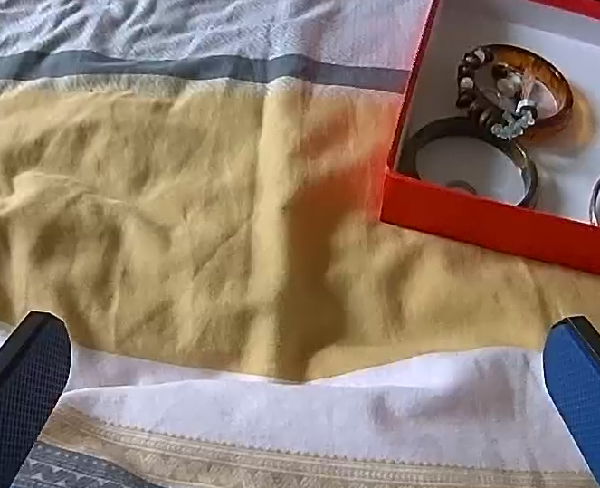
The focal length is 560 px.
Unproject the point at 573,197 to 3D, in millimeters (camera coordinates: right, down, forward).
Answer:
(149, -21, 279)

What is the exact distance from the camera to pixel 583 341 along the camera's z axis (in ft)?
0.309

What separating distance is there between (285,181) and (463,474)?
159mm

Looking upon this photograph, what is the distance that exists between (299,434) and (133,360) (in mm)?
79

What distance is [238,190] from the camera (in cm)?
27.0

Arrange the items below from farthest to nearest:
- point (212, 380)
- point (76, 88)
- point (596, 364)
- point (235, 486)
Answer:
point (76, 88) > point (212, 380) > point (235, 486) > point (596, 364)

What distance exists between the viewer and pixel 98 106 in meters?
0.303

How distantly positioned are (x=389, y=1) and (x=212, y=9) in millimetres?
131

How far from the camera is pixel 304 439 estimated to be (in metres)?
0.184

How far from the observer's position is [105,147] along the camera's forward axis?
284 mm

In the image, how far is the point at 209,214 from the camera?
0.260 metres

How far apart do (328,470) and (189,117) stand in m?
0.204

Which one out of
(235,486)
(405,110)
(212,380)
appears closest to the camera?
(235,486)

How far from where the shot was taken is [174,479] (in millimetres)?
180

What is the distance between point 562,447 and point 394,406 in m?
0.068

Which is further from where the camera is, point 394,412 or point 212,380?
point 212,380

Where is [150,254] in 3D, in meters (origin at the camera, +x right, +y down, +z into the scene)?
(-0.066, 0.006, 0.243)

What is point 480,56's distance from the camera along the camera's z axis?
1.017 feet

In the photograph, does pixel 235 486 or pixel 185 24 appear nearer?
pixel 235 486

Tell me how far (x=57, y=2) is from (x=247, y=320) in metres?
0.309

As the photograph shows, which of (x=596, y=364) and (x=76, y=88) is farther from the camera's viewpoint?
(x=76, y=88)

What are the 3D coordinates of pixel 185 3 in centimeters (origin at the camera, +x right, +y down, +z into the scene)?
(-8.5, -17.4, 37.6)

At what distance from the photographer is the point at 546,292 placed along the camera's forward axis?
23.9cm
